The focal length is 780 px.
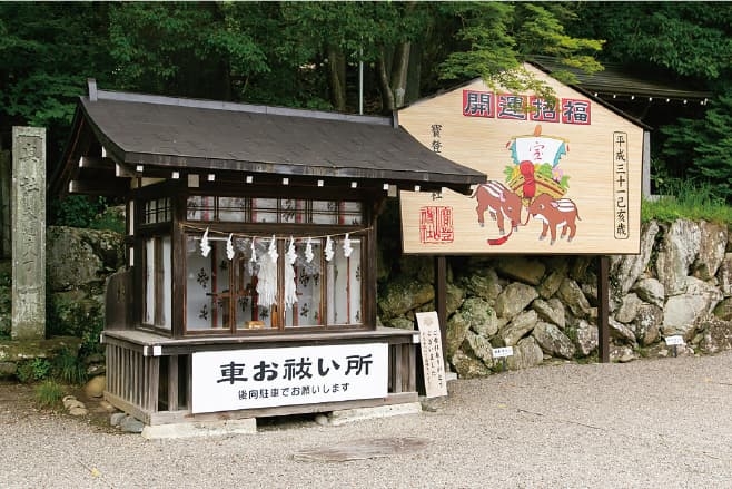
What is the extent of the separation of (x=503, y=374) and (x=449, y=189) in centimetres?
375

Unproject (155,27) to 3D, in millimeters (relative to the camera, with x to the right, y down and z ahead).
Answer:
(-3344, -3441, 12297)

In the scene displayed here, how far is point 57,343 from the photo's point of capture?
11.8 m

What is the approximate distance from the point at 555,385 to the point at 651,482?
503cm

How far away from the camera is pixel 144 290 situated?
10.4 metres

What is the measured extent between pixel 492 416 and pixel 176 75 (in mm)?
8900

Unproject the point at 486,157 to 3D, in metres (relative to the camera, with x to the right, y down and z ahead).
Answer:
(1.93, -1.39, 12.40)

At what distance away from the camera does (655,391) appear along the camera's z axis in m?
11.8

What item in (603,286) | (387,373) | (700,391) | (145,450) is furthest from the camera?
(603,286)

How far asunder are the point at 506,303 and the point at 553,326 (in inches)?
47.8

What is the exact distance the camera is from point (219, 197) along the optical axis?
9.35 metres

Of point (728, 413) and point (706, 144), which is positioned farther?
point (706, 144)

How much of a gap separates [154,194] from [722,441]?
24.3 ft

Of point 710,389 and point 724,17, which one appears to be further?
point 724,17

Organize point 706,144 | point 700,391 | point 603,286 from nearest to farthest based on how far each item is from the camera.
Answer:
point 700,391 < point 603,286 < point 706,144

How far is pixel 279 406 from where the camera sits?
30.7 feet

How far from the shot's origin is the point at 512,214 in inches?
494

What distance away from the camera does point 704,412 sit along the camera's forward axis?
10.4 m

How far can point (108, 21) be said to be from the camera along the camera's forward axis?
15.1 m

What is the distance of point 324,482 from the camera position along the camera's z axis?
7.02 meters

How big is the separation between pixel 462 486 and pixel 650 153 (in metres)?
14.3

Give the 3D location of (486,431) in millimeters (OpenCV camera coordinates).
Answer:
(1422, 2202, 9133)
